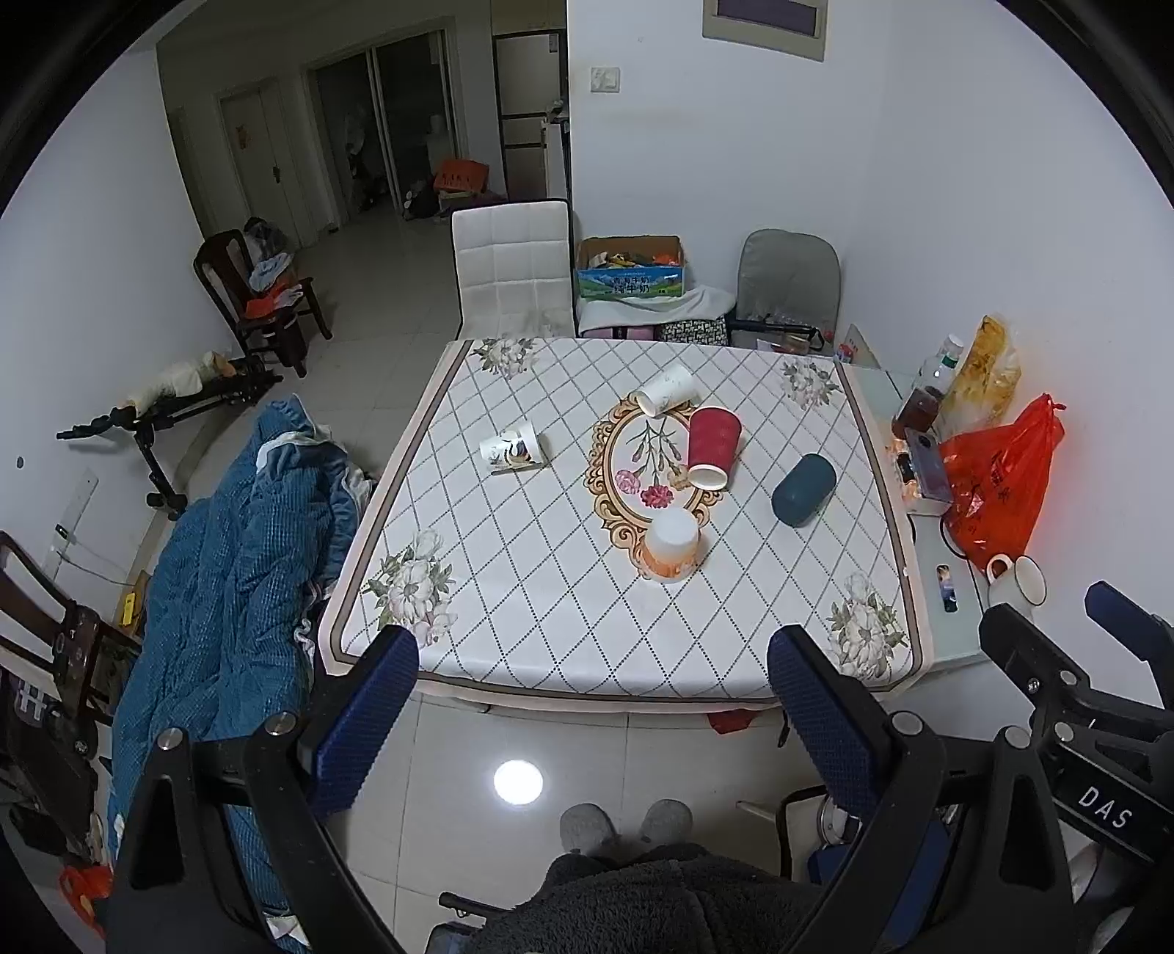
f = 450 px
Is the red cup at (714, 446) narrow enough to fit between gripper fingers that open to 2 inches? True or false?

false

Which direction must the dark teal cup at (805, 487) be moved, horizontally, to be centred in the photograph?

left

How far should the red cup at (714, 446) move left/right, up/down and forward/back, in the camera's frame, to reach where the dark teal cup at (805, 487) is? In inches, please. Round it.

right by 5 inches, down by 2 inches, back by 2 inches

